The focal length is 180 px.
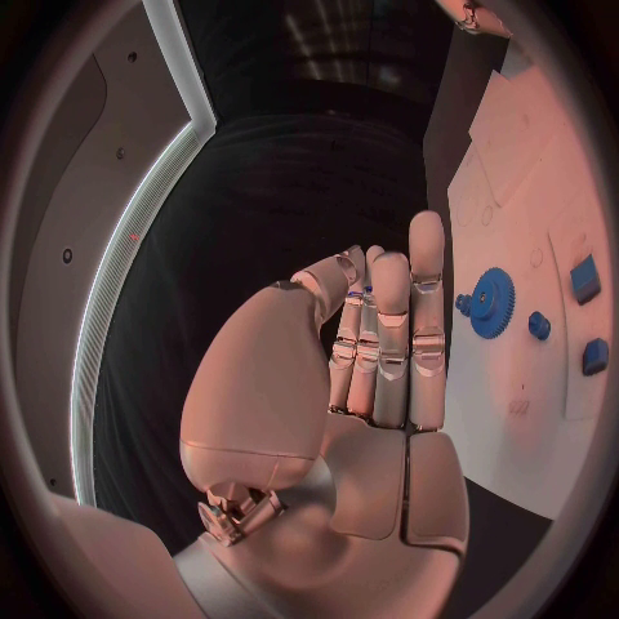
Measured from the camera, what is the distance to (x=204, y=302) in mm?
657

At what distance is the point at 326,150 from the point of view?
760mm

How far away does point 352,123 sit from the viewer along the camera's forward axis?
2.608ft

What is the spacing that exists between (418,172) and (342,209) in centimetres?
41.6

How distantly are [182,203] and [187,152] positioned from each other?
0.569 m

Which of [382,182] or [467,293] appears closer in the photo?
[467,293]

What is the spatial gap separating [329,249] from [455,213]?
431 millimetres

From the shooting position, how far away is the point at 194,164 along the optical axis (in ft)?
3.566

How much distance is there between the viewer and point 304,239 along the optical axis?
25.37 inches

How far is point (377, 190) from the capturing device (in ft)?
2.107

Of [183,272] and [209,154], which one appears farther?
[209,154]

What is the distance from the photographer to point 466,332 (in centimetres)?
16.9

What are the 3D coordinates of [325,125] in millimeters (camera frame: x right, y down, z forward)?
(80, -880, 829)

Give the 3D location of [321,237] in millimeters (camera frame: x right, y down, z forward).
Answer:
(35, -215, 632)

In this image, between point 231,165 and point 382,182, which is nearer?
point 382,182

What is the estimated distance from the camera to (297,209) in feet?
2.264

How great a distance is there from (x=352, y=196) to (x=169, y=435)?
112.3 cm

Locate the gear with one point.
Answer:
(489, 304)
